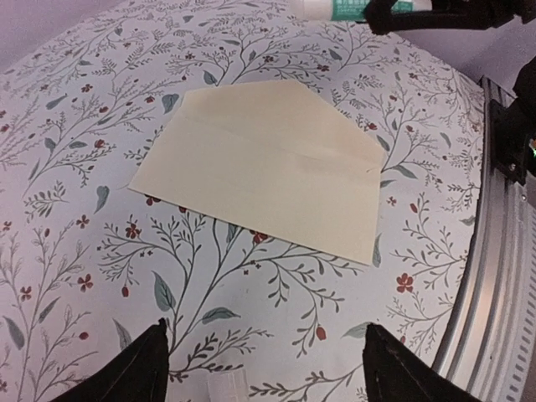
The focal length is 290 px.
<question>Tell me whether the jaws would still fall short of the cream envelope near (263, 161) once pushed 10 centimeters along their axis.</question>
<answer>Yes</answer>
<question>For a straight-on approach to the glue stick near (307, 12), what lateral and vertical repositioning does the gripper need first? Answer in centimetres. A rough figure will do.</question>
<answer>2 centimeters right and 12 centimeters up, then it's aligned.</answer>
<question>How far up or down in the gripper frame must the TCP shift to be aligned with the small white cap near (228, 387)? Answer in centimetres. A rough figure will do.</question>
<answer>I'd say 10 centimeters down.</answer>
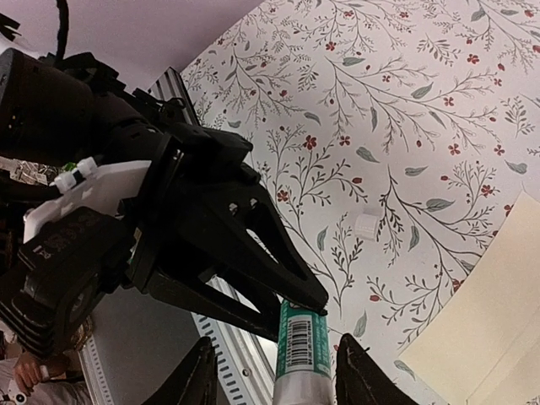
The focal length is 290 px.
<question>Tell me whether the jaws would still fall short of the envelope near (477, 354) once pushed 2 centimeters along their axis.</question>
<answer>Yes</answer>
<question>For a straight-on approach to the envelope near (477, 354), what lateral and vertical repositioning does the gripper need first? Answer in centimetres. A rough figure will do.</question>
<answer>20 centimeters right and 14 centimeters down, then it's aligned.</answer>
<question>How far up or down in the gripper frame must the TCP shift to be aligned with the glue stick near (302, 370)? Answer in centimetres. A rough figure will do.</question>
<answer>I'd say 1 centimeter down.</answer>
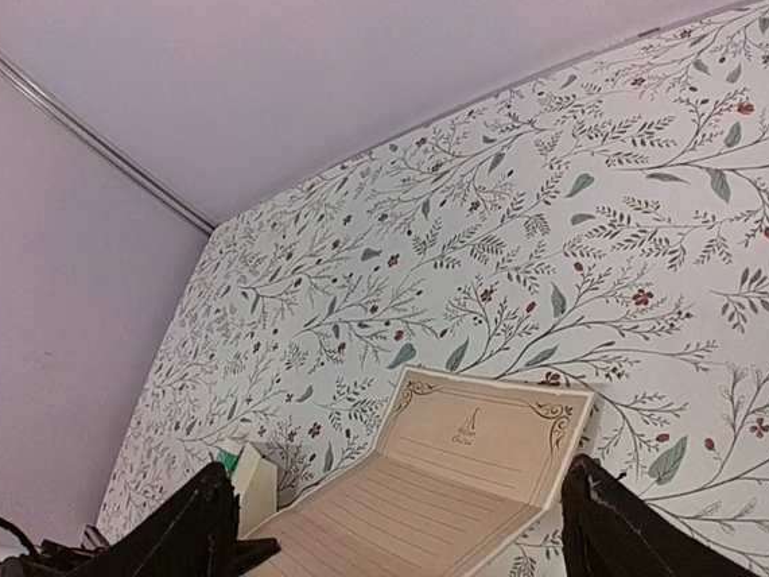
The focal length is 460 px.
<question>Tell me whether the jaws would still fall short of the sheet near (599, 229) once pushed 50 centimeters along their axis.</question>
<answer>No</answer>
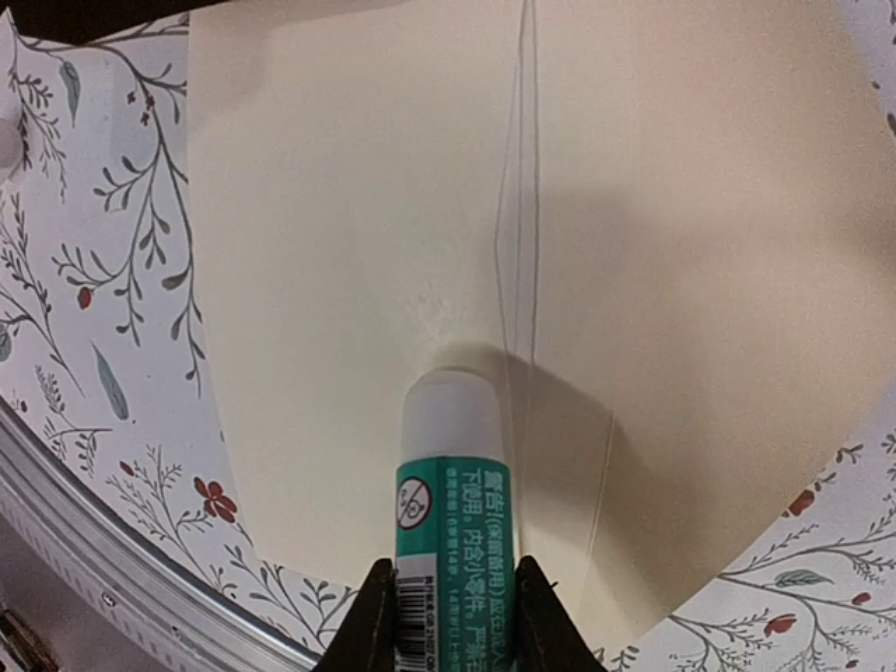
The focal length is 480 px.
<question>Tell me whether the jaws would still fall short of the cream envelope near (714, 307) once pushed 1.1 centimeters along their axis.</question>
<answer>Yes</answer>
